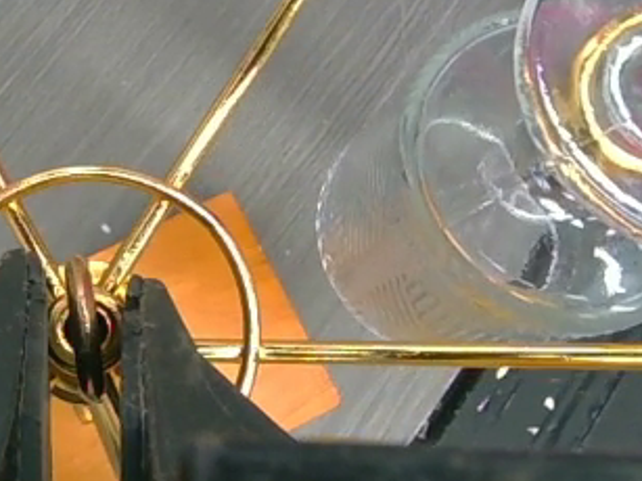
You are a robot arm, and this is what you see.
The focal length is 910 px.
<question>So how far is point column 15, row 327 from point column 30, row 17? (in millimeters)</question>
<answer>About 412mm apart.</answer>
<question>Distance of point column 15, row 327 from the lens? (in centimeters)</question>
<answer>About 10.7cm from the camera.</answer>
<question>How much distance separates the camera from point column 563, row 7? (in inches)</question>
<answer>That's 6.2in.</answer>
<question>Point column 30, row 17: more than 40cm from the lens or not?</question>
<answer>yes</answer>
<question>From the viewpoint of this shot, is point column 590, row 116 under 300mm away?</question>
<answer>yes</answer>
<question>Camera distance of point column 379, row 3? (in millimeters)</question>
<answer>The depth is 531mm.</answer>
